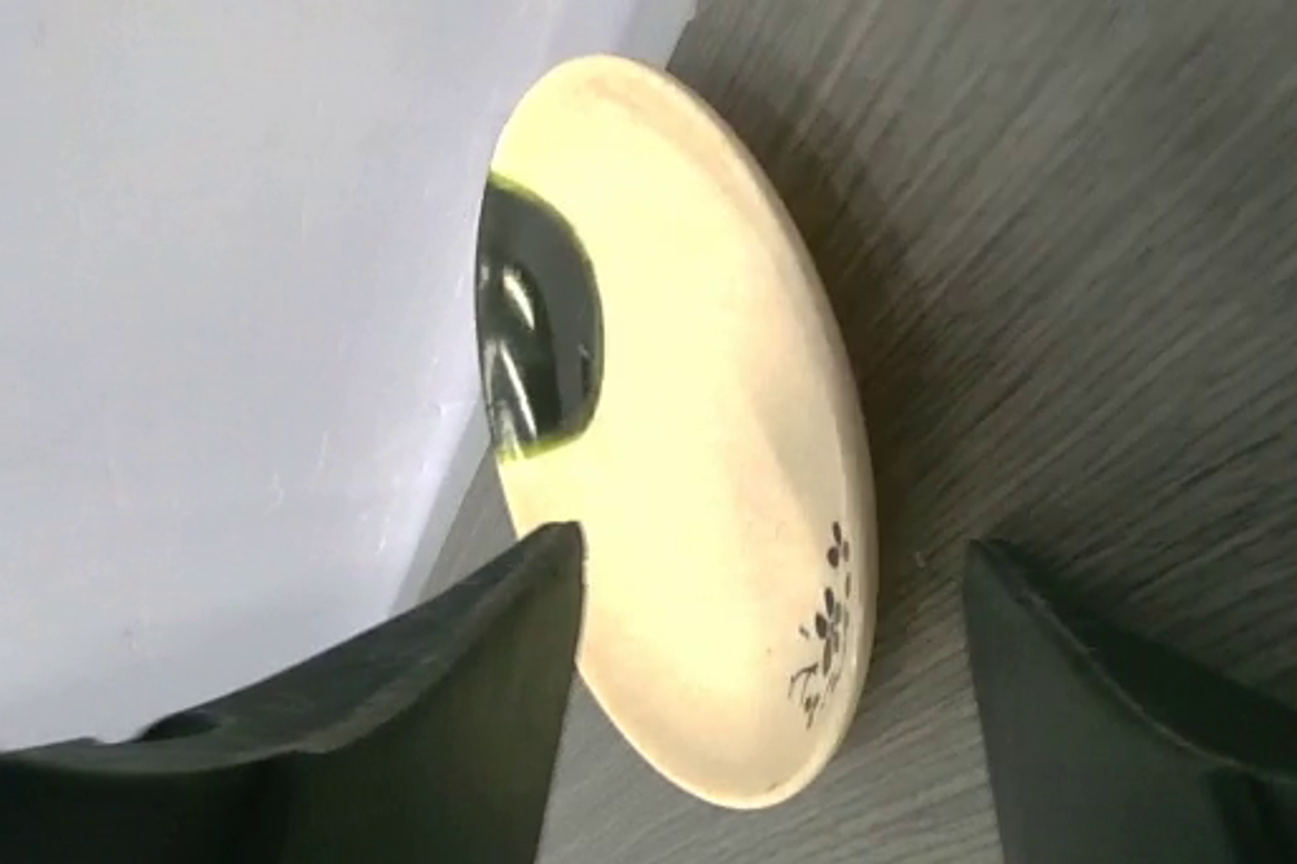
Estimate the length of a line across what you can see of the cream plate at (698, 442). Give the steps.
Actual size ≈ 13.6 cm
Edges: (584, 60), (771, 805)
Apparent size = sqrt((771 - 584)^2 + (805 - 60)^2) = 768 px
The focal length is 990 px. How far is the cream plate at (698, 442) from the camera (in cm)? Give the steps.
Distance = focal length * actual size / apparent size = 990 * 13.6 / 768 = 17.5 cm
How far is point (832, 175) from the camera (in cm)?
16.0
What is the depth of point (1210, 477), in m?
0.117
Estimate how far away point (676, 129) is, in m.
0.160
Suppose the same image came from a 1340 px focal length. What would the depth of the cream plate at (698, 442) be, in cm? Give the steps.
Distance = focal length * actual size / apparent size = 1340 * 13.6 / 768 = 23.7 cm
